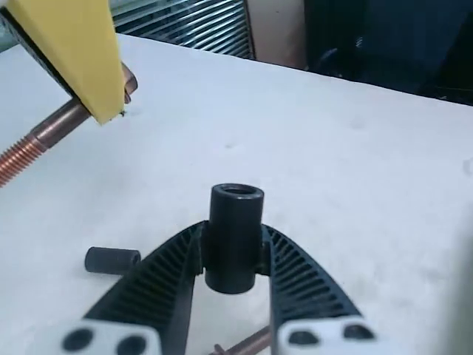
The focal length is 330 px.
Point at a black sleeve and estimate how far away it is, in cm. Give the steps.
Position in the image: (236, 215)
Endpoints: (224, 293), (241, 184)
Size in pixels = sqrt((241 - 224)^2 + (293 - 184)^2) = 110 px
Physical size ≈ 4.2 cm
Distance from the camera = focal length * physical size / size in pixels = 330 * 4.2 / 110 = 12.6 cm
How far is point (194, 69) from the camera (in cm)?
47.8
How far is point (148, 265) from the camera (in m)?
0.102
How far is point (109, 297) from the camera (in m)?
0.088
